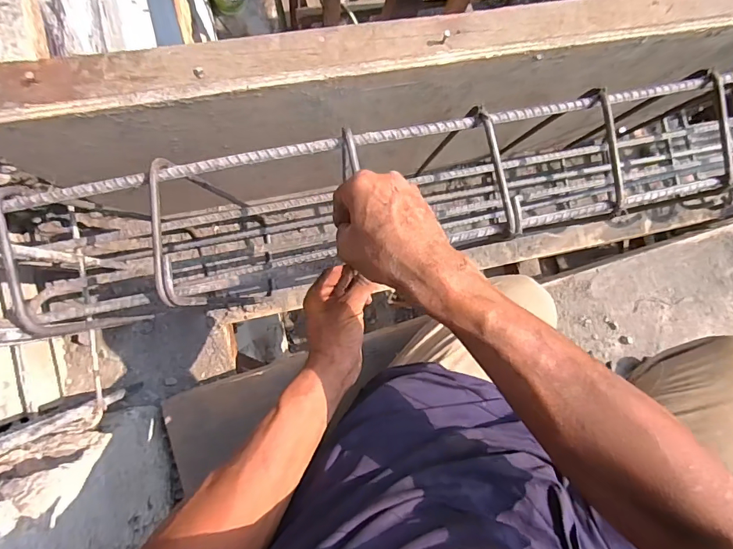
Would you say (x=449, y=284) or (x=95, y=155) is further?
(x=95, y=155)

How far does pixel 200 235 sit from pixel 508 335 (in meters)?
0.603

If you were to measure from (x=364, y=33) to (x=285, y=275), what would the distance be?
1.460 feet

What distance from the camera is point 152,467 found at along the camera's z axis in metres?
0.630

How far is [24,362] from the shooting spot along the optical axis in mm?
596

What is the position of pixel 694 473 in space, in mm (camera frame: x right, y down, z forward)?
(189, 114, 248)

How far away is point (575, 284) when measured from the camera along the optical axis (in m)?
0.745

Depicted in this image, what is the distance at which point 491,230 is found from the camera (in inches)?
18.65

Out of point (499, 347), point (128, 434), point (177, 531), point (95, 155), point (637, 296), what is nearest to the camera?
point (499, 347)

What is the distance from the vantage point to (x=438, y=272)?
310 mm

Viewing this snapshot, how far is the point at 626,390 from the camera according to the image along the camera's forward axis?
0.912 feet

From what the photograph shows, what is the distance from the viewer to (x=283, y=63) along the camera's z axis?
1.321 feet

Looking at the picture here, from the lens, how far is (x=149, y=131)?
43.9cm

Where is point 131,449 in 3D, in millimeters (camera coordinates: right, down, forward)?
(-312, 233, 596)

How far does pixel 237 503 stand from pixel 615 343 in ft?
2.187

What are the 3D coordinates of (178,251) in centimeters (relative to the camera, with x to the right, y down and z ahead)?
(-31.3, -3.9, 74.2)

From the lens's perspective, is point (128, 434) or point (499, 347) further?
point (128, 434)

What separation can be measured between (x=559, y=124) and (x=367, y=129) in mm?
455

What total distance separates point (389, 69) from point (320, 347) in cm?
27.8

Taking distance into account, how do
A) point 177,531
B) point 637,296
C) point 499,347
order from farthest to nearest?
point 637,296 > point 177,531 > point 499,347

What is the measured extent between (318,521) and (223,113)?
1.227ft

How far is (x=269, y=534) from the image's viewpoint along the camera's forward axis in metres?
0.363
